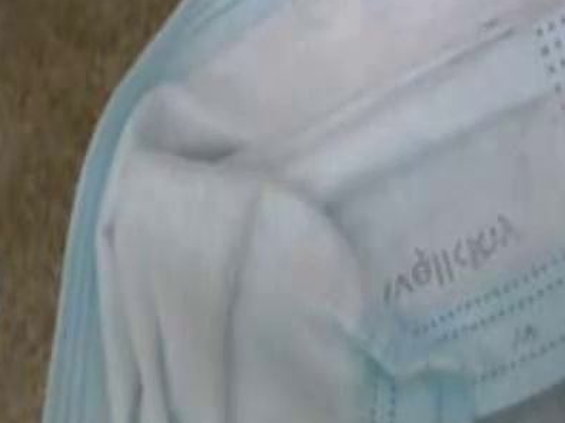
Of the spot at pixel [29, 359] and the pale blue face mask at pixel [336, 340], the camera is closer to the pale blue face mask at pixel [336, 340].
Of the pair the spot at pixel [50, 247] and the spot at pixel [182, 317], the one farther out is the spot at pixel [50, 247].
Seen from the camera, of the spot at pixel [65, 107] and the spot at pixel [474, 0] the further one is the spot at pixel [65, 107].
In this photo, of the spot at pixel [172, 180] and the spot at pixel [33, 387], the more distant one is the spot at pixel [33, 387].
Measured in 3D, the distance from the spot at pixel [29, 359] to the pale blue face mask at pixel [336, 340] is 4 inches.
